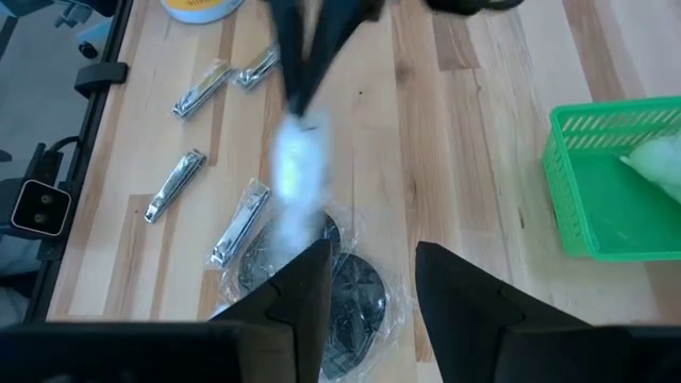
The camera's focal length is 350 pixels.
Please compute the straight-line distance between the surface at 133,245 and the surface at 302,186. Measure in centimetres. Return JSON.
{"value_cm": 21.8}
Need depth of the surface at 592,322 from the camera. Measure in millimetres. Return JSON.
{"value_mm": 259}
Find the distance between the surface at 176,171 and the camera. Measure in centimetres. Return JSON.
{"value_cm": 32.7}
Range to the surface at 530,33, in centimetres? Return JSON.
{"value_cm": 34.7}
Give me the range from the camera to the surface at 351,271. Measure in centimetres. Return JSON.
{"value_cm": 27.4}
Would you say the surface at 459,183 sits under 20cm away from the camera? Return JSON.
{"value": false}
